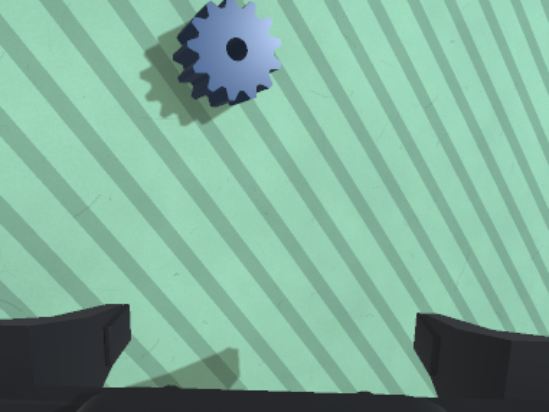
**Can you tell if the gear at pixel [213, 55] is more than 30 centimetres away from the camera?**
no

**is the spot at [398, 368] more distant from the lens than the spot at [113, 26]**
yes

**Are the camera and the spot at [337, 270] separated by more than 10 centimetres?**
yes

